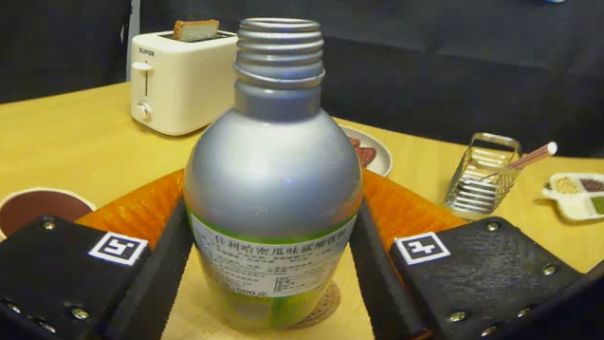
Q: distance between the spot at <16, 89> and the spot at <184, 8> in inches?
21.9 in
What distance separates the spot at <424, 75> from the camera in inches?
23.3 in
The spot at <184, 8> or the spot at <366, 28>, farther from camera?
the spot at <184, 8>
